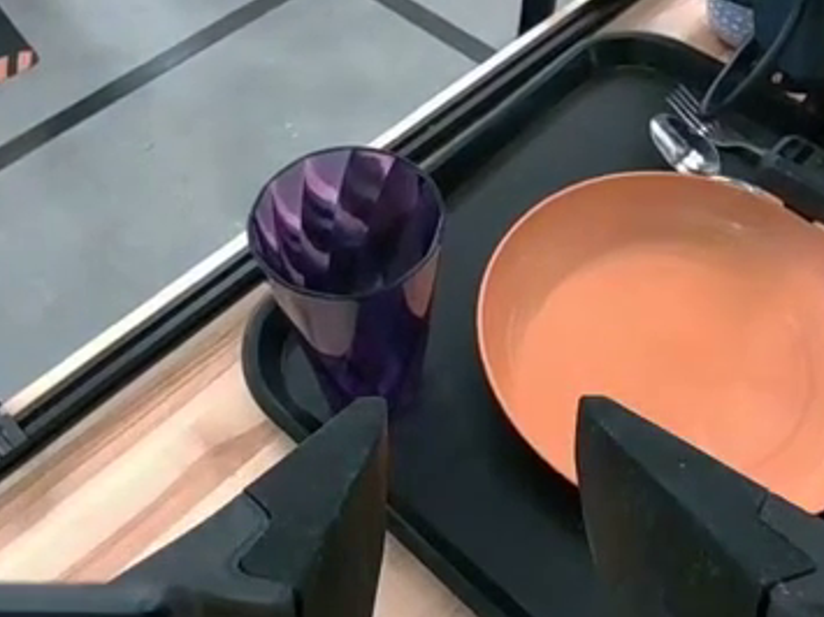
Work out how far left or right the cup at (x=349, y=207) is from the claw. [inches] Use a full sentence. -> In the left-right direction, the cup at (x=349, y=207) is displaced from the claw by 1.9 inches left.
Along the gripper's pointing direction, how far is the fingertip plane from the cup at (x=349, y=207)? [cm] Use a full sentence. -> Counting only the direction the gripper points, the cup at (x=349, y=207) is ahead of the jaw tips by 27.3 centimeters.
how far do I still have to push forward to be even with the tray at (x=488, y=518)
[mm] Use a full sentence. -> For the fingertips to be even with the tray at (x=488, y=518), the arm must advance 267 millimeters.
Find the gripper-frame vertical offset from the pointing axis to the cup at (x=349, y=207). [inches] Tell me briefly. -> You'd move 1.1 inches down.
